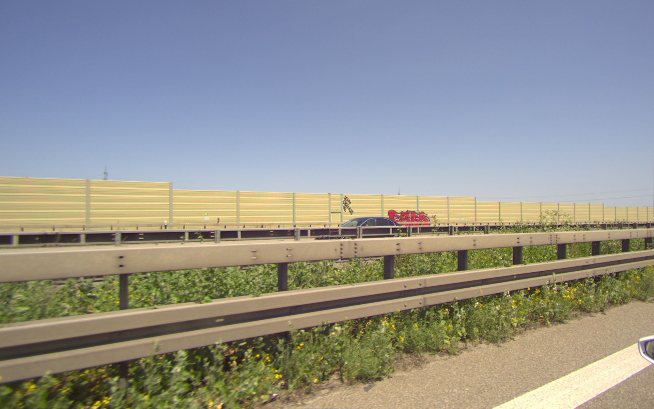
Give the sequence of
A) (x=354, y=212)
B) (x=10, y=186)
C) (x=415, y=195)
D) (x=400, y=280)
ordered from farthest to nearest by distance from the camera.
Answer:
(x=415, y=195) → (x=354, y=212) → (x=10, y=186) → (x=400, y=280)

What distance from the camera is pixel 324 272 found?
414 cm

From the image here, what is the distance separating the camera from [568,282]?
18.3 ft

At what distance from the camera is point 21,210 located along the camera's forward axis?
811 inches

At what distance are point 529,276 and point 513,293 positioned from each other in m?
0.39

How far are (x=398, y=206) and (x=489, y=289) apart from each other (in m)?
32.4

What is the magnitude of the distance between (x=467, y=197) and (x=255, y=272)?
4229 centimetres

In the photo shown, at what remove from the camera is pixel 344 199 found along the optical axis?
3261cm

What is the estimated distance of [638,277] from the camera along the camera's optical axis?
20.5 ft

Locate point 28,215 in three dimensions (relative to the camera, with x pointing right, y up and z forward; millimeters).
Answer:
(-18641, -527, 20790)

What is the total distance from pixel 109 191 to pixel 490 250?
81.5 ft

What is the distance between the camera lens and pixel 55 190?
70.4 feet

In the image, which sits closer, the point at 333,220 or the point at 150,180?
the point at 150,180

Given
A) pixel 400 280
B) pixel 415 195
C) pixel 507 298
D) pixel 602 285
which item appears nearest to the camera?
pixel 400 280

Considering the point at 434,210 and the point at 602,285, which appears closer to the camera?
the point at 602,285

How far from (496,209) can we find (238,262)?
1890 inches

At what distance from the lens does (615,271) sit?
6.12 metres

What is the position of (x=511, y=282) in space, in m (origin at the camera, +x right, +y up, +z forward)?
(2.45, -0.98, 4.52)

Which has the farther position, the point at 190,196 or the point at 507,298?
the point at 190,196

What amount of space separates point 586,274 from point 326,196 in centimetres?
2614

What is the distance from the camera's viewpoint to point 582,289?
5.15 meters

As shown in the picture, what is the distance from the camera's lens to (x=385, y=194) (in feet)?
116

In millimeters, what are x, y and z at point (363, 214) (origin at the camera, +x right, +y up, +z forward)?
(3441, -781, 33912)
